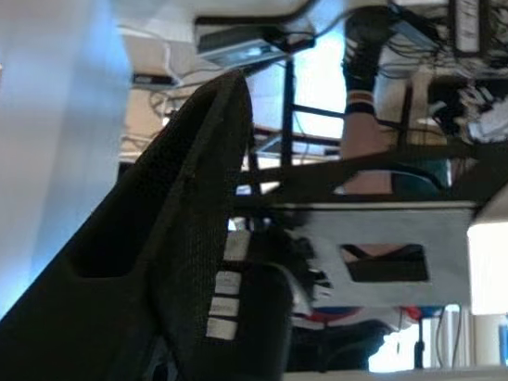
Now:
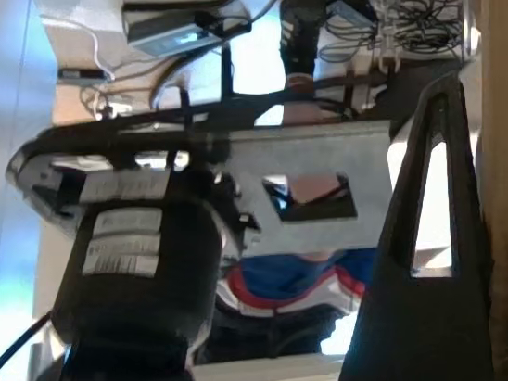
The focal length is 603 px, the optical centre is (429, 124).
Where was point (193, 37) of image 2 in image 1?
[259, 51]
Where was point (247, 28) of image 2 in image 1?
[311, 43]
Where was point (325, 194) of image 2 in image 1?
[396, 250]
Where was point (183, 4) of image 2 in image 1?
[251, 18]
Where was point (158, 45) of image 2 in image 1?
[226, 57]
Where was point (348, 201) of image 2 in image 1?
[419, 264]
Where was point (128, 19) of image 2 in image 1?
[199, 31]
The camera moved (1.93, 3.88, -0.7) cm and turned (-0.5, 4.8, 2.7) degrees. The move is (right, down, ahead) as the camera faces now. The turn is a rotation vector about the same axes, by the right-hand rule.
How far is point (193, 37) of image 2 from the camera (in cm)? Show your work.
Match in image 1: (259, 51)
Lens distortion: small
With the camera's turn undone = (259, 51) rotated by (0.5, -4.8, -2.7) degrees = (199, 53)
Parallax in y = 53 - 37 = 16 px
Pixels from centre = 53 - 124 = -71 px
Depth = (focal length × move down - pixels from centre × move ahead) / parallax = (603 × 3.88 - (-71) × (-0.7)) / 16 = (2339.64 - 49.7) / 16 = 2289.94 / 16 = 143.1 cm
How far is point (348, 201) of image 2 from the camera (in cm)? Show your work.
Match in image 1: (419, 264)
Lens distortion: small
With the camera's turn undone = (419, 264) rotated by (0.5, -4.8, -2.7) degrees = (375, 261)
Parallax in y = 261 - 201 = 60 px
Pixels from centre = 261 - 124 = 137 px
Depth = (focal length × move down - pixels from centre × move ahead) / parallax = (603 × 3.88 - 137 × (-0.7)) / 60 = (2339.64 - (-95.9)) / 60 = 2435.54 / 60 = 40.6 cm
